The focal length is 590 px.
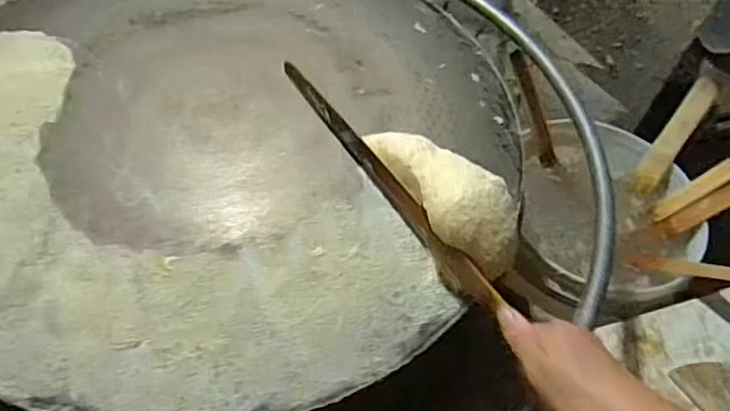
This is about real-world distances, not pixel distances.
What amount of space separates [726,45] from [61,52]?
1.410 meters

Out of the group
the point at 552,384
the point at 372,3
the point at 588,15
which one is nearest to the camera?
the point at 552,384

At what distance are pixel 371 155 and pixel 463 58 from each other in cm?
21.5

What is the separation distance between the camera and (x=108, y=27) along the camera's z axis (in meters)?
0.681

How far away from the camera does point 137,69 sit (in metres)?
0.647

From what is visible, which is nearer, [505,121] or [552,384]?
[552,384]

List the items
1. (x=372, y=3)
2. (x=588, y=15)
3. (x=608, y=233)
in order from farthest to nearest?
(x=588, y=15), (x=372, y=3), (x=608, y=233)

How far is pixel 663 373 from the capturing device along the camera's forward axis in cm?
70.6

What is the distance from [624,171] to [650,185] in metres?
0.040

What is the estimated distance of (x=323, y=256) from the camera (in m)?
0.532

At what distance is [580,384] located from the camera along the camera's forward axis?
1.342 ft

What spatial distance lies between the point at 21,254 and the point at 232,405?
0.752ft

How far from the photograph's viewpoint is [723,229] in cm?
160.7

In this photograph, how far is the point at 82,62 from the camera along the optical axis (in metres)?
0.644

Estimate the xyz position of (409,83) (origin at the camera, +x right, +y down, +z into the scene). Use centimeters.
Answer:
(5.0, -13.9, 67.2)

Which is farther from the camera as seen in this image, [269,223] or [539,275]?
[539,275]

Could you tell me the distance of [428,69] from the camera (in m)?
0.690

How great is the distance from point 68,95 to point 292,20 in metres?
0.274

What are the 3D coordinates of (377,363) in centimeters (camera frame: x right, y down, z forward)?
(0.9, 12.6, 48.3)

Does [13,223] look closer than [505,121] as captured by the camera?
Yes

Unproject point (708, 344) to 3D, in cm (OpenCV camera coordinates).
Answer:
(40.7, 16.3, 73.3)

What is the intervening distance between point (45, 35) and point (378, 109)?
1.292 feet

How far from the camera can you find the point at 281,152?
23.30 inches
